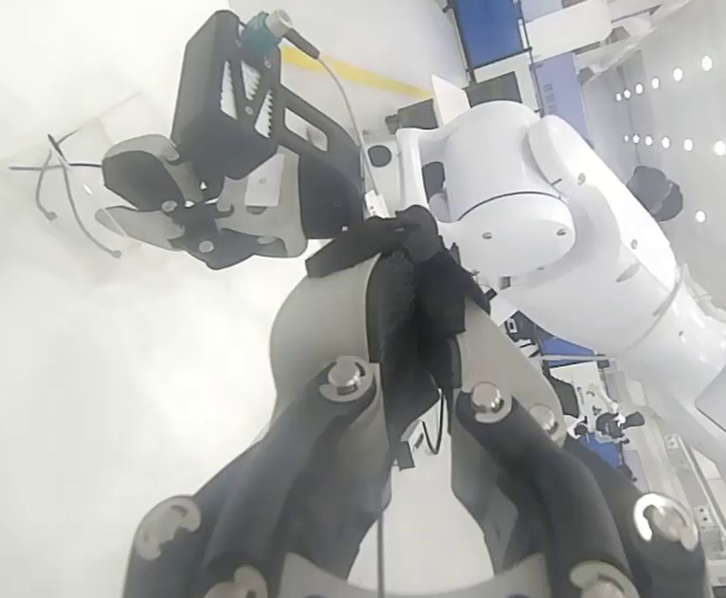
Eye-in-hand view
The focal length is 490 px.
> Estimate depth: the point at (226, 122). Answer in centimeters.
The camera is 20.4 cm from the point at (226, 122).
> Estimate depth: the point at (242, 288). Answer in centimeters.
The camera is 48.2 cm from the point at (242, 288).
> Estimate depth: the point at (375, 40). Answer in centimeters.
The camera is 321.5 cm from the point at (375, 40).
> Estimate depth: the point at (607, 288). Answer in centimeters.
The camera is 30.8 cm from the point at (607, 288).
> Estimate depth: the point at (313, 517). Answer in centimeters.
The camera is 8.1 cm from the point at (313, 517).
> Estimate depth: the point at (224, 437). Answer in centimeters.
The camera is 42.2 cm from the point at (224, 437).
